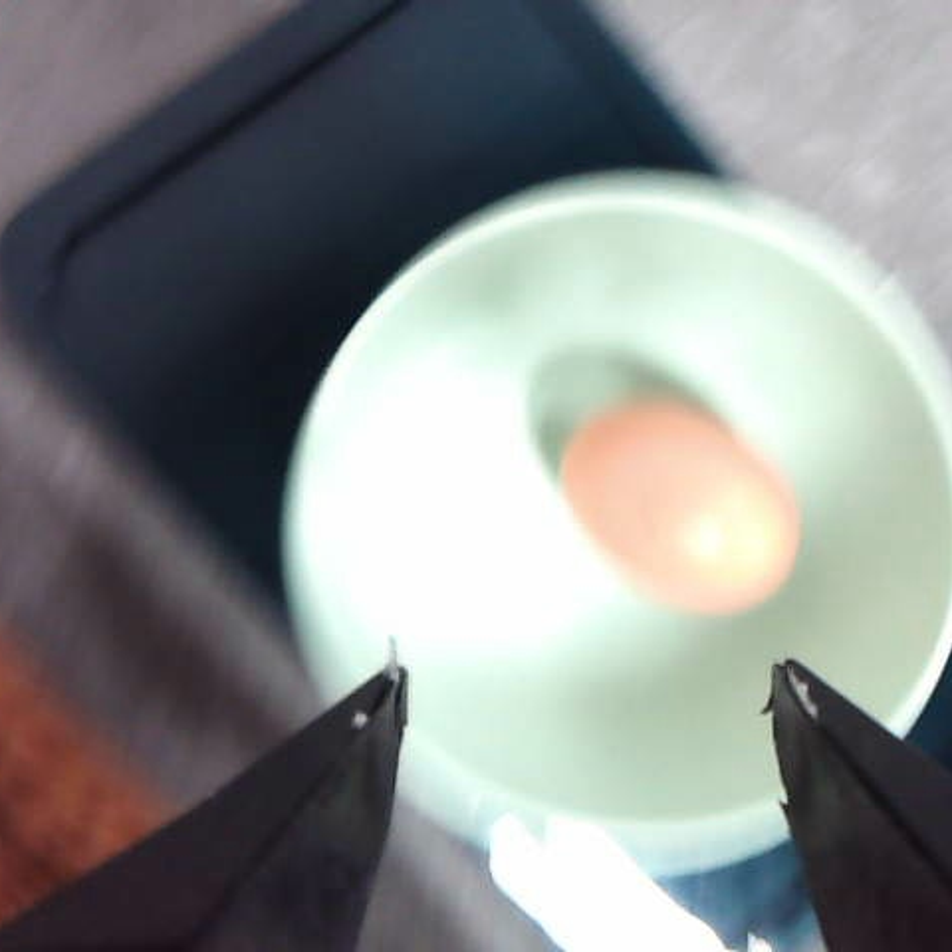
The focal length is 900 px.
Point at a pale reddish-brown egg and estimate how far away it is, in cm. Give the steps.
Pixel: (689, 510)
Opposite edges: (586, 422), (776, 588)
Size in pixels = sqrt((776 - 586)^2 + (588 - 422)^2) = 252 px
Physical size: about 6.0 cm
Distance = focal length * physical size / size in pixels = 900 * 6.0 / 252 = 21.4 cm
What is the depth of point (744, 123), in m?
0.243
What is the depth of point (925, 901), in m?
0.081
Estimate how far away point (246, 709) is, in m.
0.220
